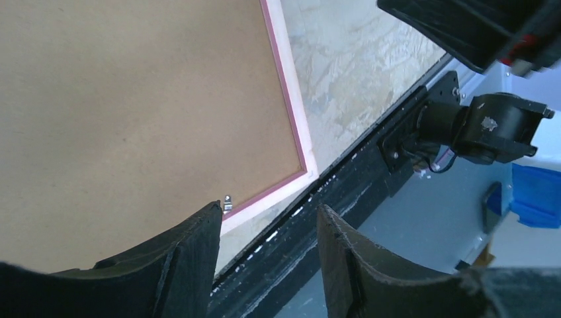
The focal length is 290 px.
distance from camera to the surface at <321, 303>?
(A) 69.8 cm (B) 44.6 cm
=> B
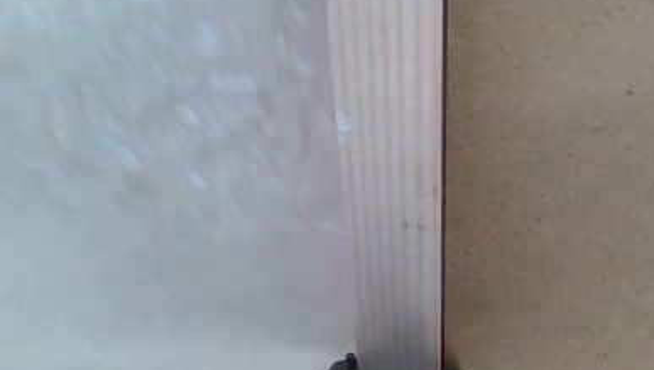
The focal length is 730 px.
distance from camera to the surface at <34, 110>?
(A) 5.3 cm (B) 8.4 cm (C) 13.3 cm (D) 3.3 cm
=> C
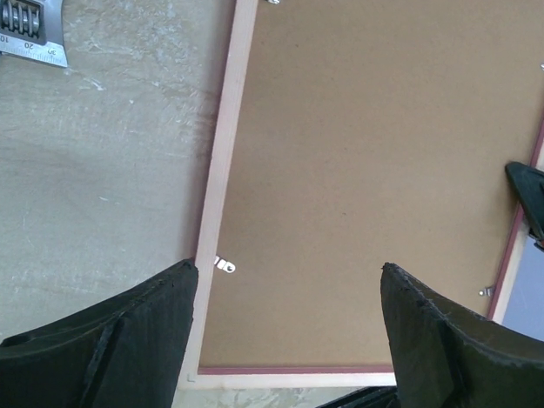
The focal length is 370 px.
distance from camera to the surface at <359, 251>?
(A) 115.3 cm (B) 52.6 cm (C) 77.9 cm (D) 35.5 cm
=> D
